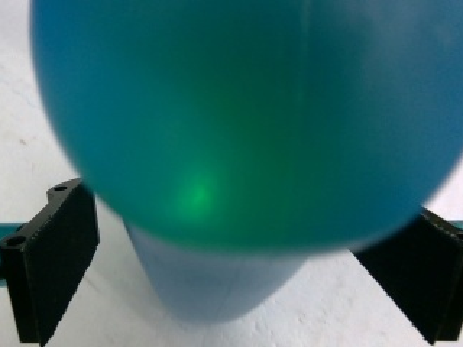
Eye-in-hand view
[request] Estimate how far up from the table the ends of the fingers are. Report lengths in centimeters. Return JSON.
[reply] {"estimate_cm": 8.0}
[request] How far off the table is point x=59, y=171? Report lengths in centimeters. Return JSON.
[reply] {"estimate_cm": 0.0}
